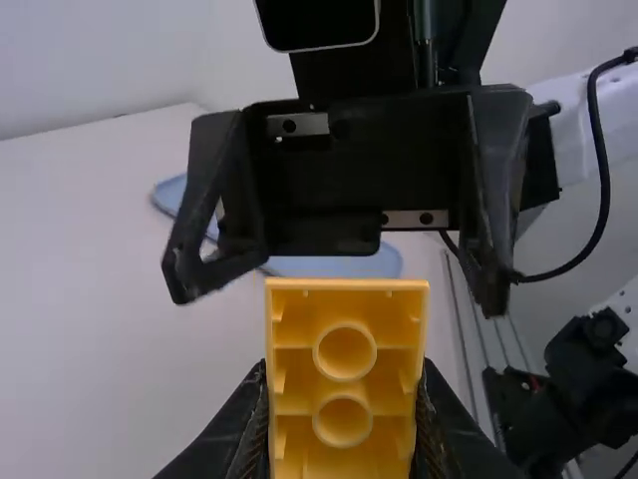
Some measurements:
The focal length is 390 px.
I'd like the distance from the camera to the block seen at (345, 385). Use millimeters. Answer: 82 mm.
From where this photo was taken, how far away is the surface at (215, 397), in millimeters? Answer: 343 mm.
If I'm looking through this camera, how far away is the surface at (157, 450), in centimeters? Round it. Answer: 29 cm.
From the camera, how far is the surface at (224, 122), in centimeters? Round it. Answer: 14 cm.
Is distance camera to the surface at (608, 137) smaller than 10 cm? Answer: No.
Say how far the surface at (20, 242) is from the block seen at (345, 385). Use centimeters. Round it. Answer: 42 cm.
